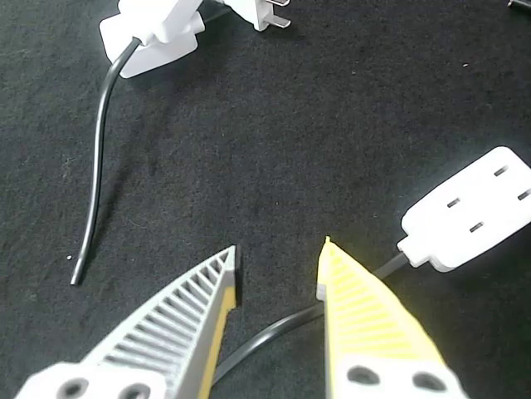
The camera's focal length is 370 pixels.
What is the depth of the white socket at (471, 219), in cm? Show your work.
Actual span ≈ 2.8 cm
Edges: (445, 180), (491, 248)
Span in the image = √((491 - 445)² + (248 - 180)²) = 82 px
Distance = focal length × actual span / span in the image = 370 × 2.8 / 82 = 12.6 cm
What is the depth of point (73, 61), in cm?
21.0
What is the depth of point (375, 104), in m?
0.166
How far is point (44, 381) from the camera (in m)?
0.072
